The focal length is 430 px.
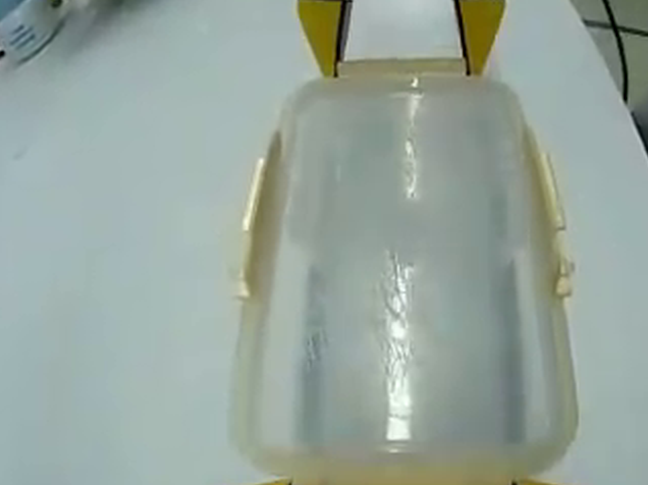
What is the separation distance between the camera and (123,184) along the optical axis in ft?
1.07

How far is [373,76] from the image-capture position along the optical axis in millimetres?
195

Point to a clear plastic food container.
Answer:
[402,296]

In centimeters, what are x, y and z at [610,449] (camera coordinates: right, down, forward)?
(13.9, 10.4, 16.3)

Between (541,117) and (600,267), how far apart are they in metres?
0.13

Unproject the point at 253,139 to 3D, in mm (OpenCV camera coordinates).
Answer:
(-55, -77, 317)

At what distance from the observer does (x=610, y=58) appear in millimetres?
1380

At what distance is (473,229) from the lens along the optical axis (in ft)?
0.59

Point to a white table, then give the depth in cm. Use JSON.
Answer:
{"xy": [64, 259], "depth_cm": 30.2}

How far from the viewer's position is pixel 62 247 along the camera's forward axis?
309 millimetres

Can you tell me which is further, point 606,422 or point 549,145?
point 549,145

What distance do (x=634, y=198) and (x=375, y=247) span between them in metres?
0.19

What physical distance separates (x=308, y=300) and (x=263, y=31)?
1.087 ft

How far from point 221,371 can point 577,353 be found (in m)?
0.20

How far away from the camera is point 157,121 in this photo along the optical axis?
359mm

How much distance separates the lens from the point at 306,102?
0.20 meters

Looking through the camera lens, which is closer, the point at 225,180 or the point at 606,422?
the point at 606,422

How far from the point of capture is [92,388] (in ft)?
0.79

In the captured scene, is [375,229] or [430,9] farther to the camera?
[430,9]
